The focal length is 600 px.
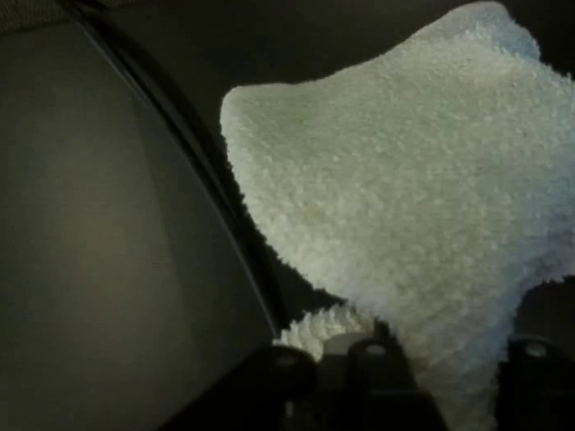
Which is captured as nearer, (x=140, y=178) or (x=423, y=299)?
(x=423, y=299)

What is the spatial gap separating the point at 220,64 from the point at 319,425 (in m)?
0.259

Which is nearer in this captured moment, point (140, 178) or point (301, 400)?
point (301, 400)

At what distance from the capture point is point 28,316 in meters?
0.402

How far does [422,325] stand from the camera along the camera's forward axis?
0.420 feet

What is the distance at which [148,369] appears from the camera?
399mm

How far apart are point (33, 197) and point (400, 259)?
1.012ft

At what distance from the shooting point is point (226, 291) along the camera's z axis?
1.236 ft

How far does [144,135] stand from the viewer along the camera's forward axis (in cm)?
35.8

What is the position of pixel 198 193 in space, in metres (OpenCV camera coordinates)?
(-0.053, -0.013, 0.363)

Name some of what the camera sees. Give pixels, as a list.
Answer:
- white terrycloth towel (428, 167)

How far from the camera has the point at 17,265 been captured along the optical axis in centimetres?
39.3

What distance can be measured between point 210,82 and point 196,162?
46mm

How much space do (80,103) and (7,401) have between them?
218 mm

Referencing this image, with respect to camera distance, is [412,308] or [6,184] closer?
[412,308]

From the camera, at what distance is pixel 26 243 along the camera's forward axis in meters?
0.388

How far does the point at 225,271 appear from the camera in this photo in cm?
37.4

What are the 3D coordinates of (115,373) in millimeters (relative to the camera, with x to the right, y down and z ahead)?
(-115, 106, 404)
